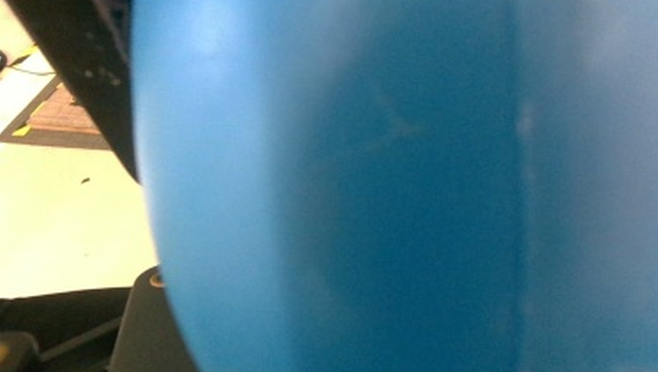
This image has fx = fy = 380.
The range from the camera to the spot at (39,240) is 111 cm.
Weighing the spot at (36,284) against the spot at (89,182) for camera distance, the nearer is the spot at (36,284).
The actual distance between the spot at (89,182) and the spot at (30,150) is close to 30 cm.
